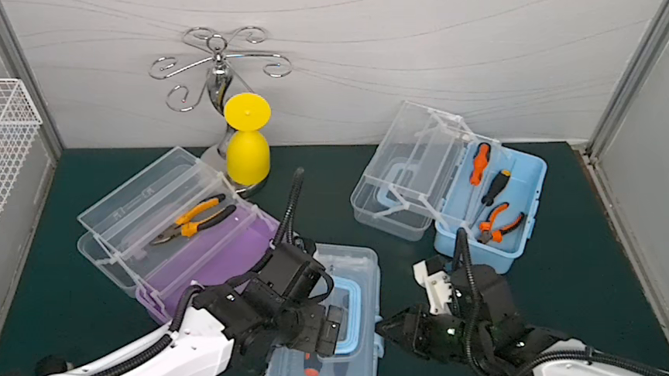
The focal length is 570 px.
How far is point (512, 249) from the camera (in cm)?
99.6
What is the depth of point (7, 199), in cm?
73.2
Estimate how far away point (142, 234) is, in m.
0.947
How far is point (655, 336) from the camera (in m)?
0.978
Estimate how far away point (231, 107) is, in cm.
92.2
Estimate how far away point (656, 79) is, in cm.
108.5
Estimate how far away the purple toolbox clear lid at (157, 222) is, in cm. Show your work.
Endpoints: (98, 271), (216, 173)
Real span ≈ 26.5 cm
Apparent span = sqrt((216 - 98)^2 + (271 - 173)^2) = 153 px
Distance = focal length * real span / apparent span = 570 * 26.5 / 153 = 98.7 cm
